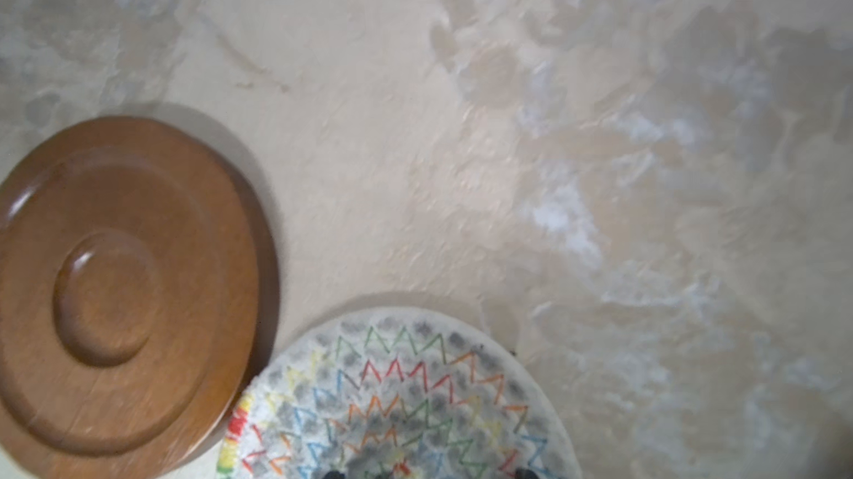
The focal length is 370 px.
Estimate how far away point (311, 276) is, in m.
0.118
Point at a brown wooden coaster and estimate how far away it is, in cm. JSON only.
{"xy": [121, 280], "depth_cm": 12.2}
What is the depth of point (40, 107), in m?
0.140
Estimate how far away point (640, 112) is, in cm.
10.6
